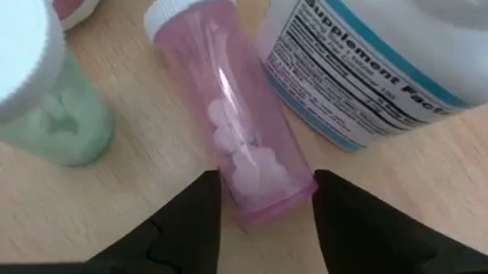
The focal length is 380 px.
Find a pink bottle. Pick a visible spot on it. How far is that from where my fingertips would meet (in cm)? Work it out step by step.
Where the fingertips would meet: pixel (267, 189), depth: about 11.0 cm
Pink bottle: pixel (202, 44), depth: about 10.1 cm
Ahead = object depth - fingertip depth = 10.1 - 11.0 = -0.9 cm
Right of the fingertips: about -1.8 cm
Down from the fingertips: about -4.0 cm
Straight-line distance = sqrt(ahead^2 + right^2 + down^2) = sqrt((-0.9)^2 + (-1.8)^2 + (-4.0)^2) = 4.5 cm
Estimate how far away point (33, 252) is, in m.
0.102
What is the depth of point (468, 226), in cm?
11.8
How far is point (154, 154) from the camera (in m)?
0.112
